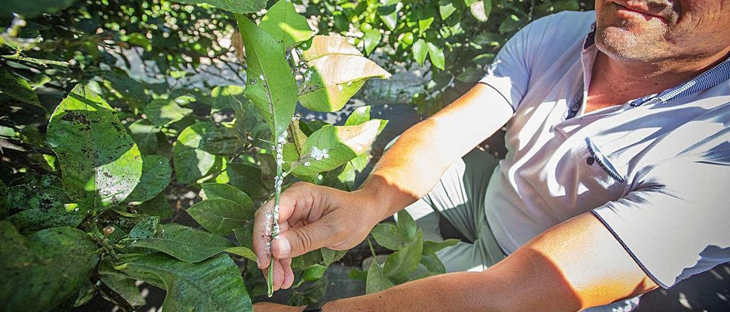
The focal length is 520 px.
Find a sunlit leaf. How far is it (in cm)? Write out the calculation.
Location: (93, 150)
Edges: (71, 91), (114, 204)
Size in pixels = sqrt((114 - 71)^2 + (204 - 91)^2) = 121 px
Physical size: about 12.0 cm
Distance from the camera = focal length * physical size / size in pixels = 520 * 12.0 / 121 = 51.6 cm
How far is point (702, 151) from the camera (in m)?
0.664
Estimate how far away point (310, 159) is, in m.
0.554
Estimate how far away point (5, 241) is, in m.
0.394
